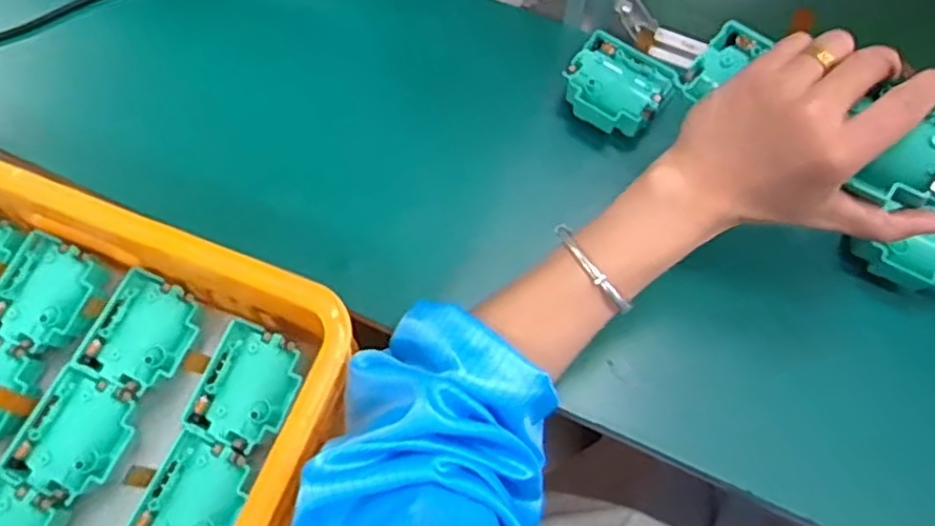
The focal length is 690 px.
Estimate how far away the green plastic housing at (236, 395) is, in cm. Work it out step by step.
Opposite edges: (276, 333), (221, 442)
Physical span ≈ 8.2 cm
Span in the image = sqrt((276 - 221)^2 + (442 - 333)^2) = 122 px
Depth = focal length * physical span / span in the image = 690 * 8.2 / 122 = 46.4 cm
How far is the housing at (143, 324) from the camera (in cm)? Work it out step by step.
Opposite edges: (174, 285), (113, 382)
Physical span ≈ 7.9 cm
Span in the image = sqrt((174 - 113)^2 + (382 - 285)^2) = 115 px
Depth = focal length * physical span / span in the image = 690 * 7.9 / 115 = 47.4 cm
